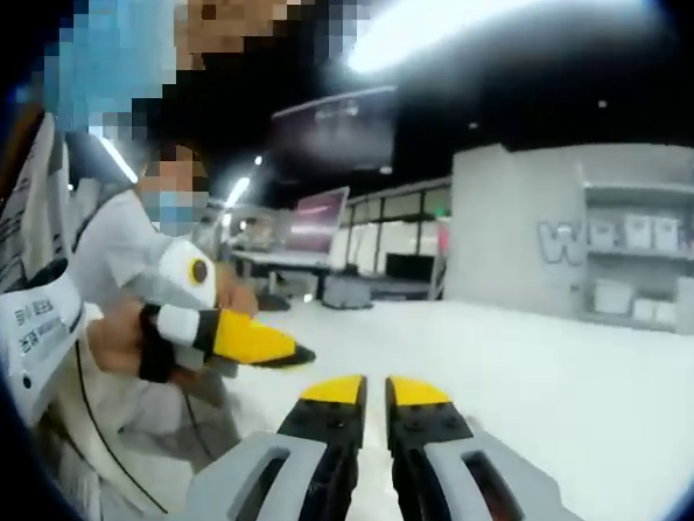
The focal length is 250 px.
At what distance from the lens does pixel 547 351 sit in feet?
1.21

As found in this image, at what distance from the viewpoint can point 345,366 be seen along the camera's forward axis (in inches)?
11.89

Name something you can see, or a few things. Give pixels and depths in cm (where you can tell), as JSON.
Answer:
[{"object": "monitor", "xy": [319, 222], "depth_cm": 84.9}, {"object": "table", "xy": [586, 369]}]

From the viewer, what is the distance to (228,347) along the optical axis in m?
0.13

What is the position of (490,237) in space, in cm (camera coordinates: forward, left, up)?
(255.5, -167.4, 27.1)

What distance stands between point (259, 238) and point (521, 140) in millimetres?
5189

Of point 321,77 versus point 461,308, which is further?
point 321,77

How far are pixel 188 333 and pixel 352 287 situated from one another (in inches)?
94.91

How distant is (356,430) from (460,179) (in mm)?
3383

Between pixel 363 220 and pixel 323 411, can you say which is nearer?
pixel 323 411

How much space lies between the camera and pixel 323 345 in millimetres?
374

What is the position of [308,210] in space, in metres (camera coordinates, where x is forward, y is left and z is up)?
(0.931, 0.148, 0.189)

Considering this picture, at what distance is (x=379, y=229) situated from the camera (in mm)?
5004

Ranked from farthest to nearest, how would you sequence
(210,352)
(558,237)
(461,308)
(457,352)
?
(558,237)
(461,308)
(457,352)
(210,352)

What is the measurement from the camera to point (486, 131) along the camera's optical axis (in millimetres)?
2347

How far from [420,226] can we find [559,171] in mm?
2604

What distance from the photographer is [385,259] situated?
4.59 meters

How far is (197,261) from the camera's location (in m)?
0.20
